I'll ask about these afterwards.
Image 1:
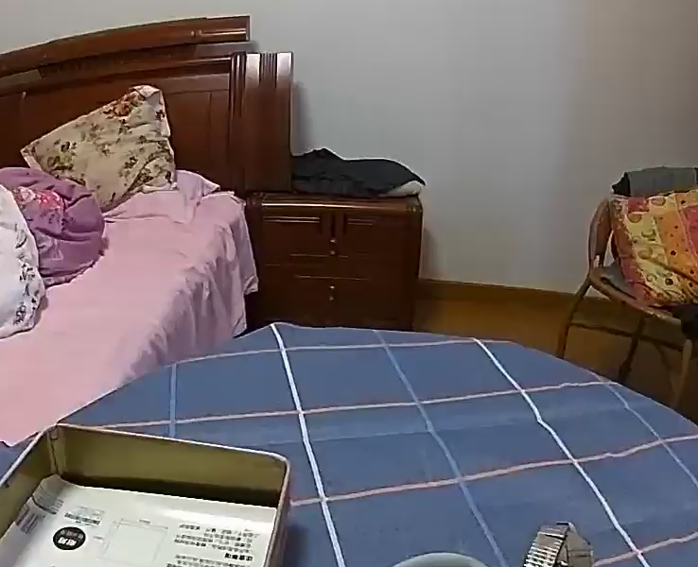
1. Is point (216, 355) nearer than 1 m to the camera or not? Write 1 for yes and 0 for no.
1
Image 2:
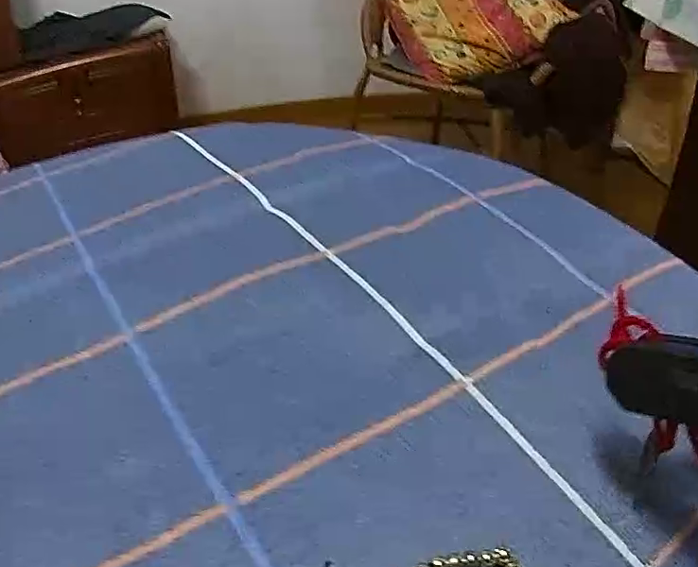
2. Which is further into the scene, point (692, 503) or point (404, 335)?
Point (404, 335)
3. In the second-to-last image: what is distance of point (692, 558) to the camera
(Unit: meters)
0.292 m
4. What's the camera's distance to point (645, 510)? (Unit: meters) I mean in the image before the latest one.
0.333 m
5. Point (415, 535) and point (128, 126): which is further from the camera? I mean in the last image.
Point (128, 126)
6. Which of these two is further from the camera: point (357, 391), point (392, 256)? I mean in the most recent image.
Point (392, 256)
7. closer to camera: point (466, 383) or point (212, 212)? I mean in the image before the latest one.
Point (466, 383)
